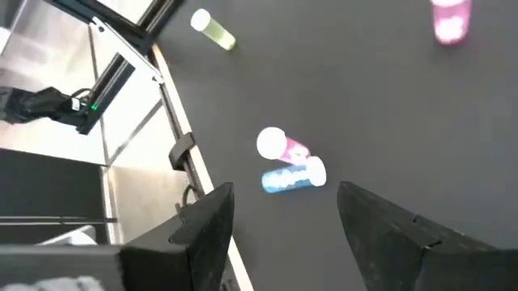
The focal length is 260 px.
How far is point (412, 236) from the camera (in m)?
0.062
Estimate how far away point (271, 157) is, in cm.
23.0
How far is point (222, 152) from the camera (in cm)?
34.9
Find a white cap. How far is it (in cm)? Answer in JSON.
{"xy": [272, 141], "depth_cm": 23.2}
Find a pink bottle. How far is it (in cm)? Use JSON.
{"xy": [445, 21], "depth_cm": 19.7}
